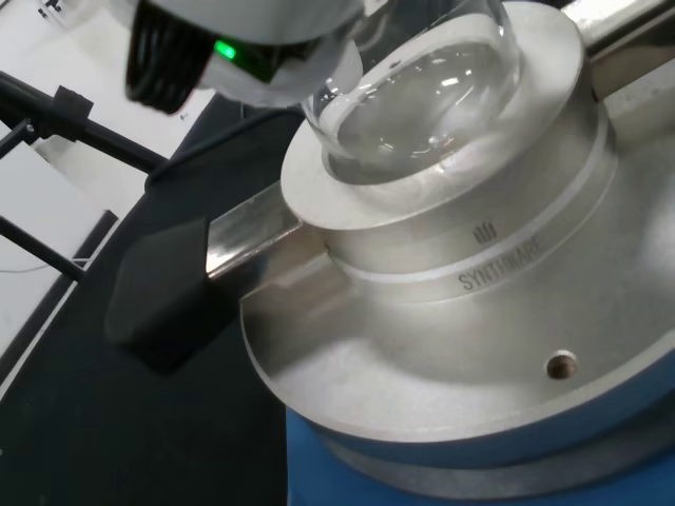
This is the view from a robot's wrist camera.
Give me the depth of the surface at (x=510, y=210). Roughly is fine. 131mm
Which one is more distant from the lens: the block located at (x=475, y=317) or the surface at (x=74, y=42)? The surface at (x=74, y=42)
What's farther from the viewpoint: the surface at (x=141, y=199) or the surface at (x=291, y=316)? The surface at (x=141, y=199)
